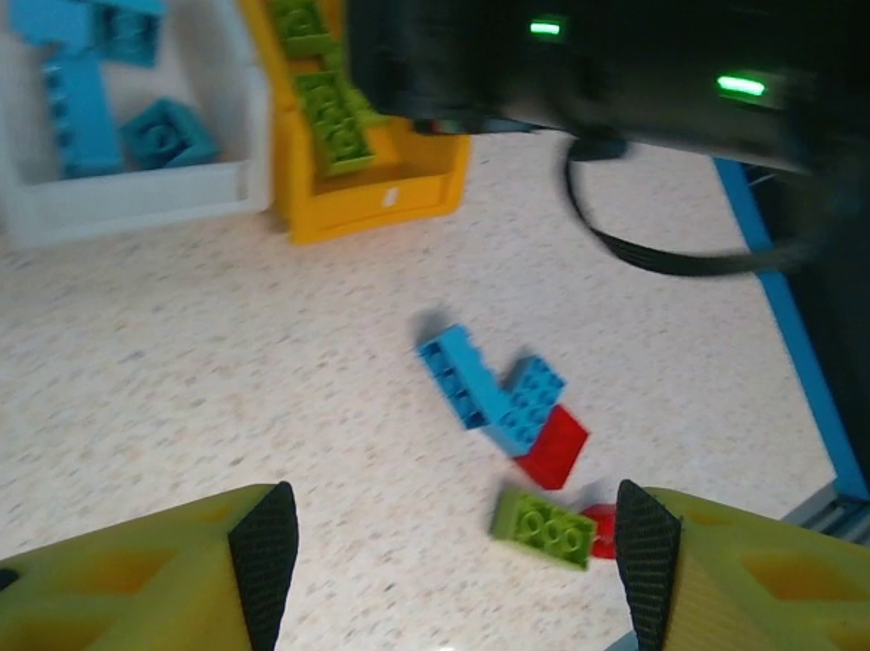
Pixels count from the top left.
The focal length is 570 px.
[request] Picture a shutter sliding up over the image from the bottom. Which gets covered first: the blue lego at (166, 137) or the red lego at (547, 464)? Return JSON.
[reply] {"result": "the red lego"}
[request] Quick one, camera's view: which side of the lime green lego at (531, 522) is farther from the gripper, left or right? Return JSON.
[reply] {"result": "right"}
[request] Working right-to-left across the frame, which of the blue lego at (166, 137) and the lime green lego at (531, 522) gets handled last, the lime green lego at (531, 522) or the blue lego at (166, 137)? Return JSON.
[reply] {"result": "the blue lego"}
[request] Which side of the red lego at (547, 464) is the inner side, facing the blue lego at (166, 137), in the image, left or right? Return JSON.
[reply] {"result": "left"}
